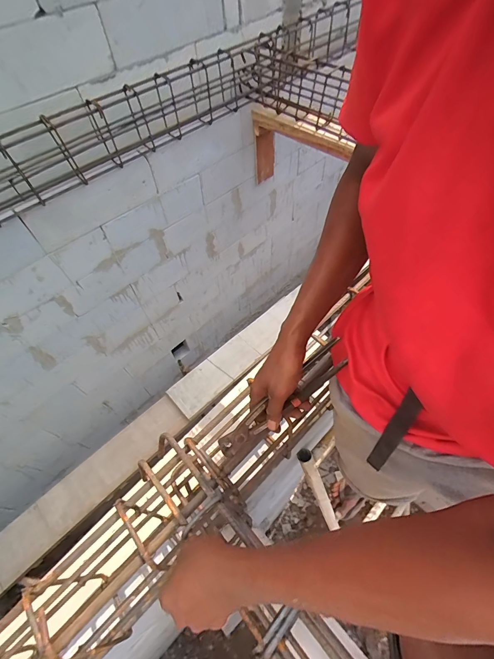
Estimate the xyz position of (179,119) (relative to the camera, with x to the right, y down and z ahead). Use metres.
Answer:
(-0.334, -1.038, 1.566)

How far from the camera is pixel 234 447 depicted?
1.577ft

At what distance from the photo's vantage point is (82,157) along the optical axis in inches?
57.11

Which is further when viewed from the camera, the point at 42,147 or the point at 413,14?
the point at 42,147

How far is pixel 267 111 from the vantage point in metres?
1.82

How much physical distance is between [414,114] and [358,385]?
378mm

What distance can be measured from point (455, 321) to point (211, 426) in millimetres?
413

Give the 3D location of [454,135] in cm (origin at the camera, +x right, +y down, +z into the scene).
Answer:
(12.0, -11.2, 18.3)

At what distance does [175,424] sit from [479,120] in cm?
257.6

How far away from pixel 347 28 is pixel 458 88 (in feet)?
8.96

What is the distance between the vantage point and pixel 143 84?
1411 millimetres

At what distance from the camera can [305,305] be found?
44.9cm

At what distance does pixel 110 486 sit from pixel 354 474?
217.0 cm

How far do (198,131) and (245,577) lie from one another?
6.232 ft

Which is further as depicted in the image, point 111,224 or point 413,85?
point 111,224

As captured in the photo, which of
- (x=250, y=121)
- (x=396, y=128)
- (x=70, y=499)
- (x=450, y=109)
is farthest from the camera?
(x=70, y=499)

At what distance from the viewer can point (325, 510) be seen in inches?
40.59

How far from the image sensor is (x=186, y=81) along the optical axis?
1.53m

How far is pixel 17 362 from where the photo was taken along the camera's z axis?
1.80 metres

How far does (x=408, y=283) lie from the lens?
26.3 centimetres

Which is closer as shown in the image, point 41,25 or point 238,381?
point 41,25

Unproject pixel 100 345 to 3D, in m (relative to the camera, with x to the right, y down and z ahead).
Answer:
(-0.995, 0.106, 2.151)

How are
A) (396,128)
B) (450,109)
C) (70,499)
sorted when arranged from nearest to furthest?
(450,109)
(396,128)
(70,499)
